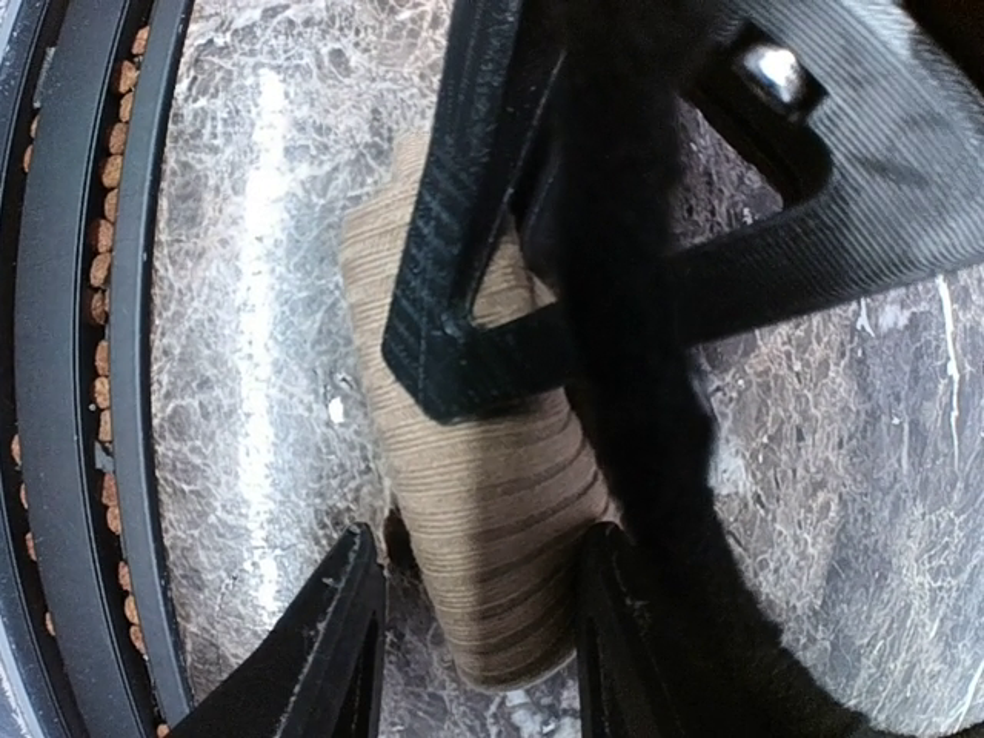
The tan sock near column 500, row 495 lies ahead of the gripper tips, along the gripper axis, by 0.6 centimeters.
